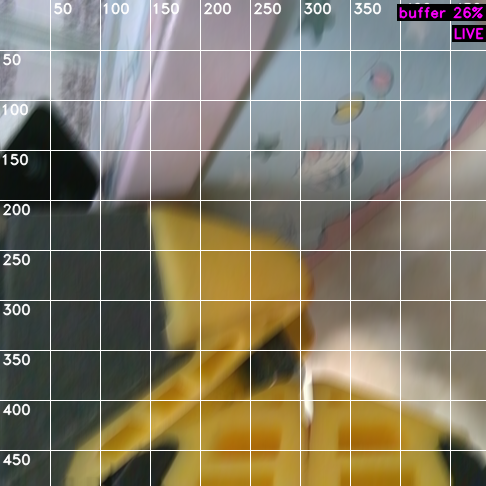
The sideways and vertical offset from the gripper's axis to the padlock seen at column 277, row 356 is 0.006 m to the left and 0.004 m up.
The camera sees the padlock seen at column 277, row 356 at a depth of 0.101 m.
